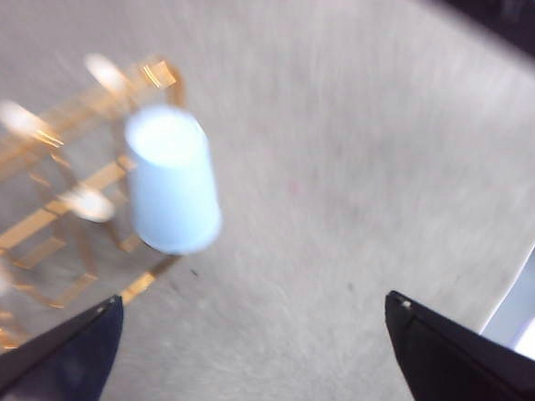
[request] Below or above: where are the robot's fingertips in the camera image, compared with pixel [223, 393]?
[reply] In the camera image, the robot's fingertips are above pixel [223, 393].
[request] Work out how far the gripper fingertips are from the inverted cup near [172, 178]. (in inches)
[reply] The fingertips are 8.3 inches from the inverted cup near [172, 178].
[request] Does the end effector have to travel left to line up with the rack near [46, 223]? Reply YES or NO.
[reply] YES
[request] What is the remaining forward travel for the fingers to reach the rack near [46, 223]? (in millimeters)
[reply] I'd say 294 millimeters.
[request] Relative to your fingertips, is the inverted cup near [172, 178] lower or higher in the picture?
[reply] The inverted cup near [172, 178] is higher in the picture.
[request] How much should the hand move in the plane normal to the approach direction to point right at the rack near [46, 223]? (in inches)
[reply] In the end effector's frame, pointing the fingers straight at the rack near [46, 223] calls for a shift of 8.5 inches left and 3.2 inches down.
